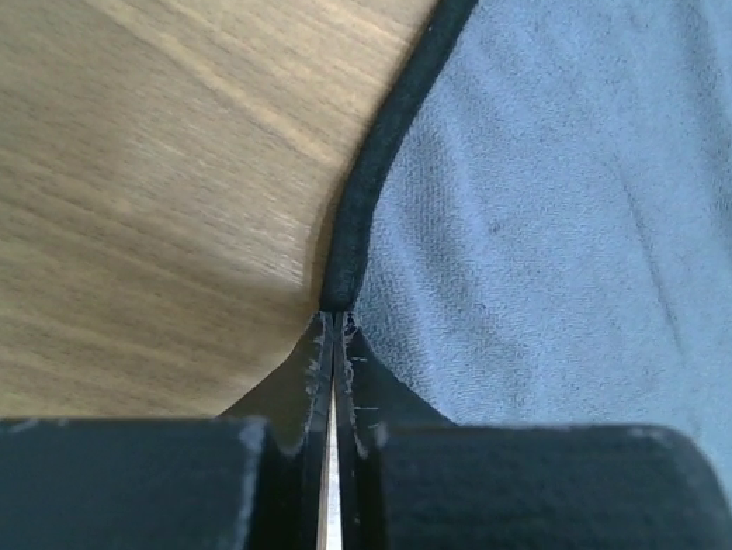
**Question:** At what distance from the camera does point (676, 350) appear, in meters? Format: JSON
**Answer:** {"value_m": 0.257}

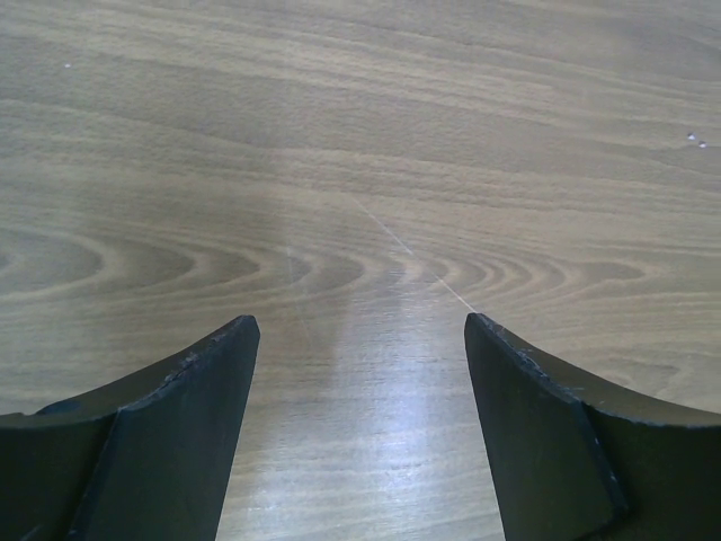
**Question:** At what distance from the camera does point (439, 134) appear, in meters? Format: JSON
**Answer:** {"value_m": 0.228}

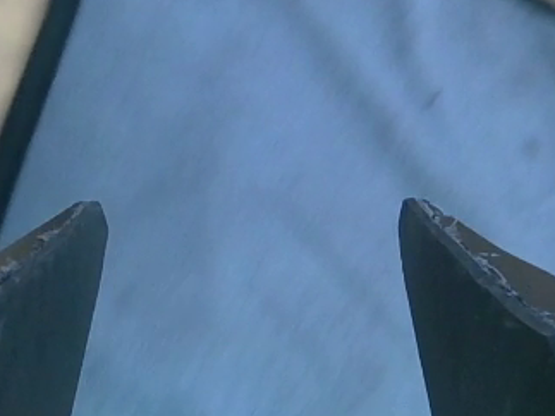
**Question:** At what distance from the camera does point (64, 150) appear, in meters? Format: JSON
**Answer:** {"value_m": 0.231}

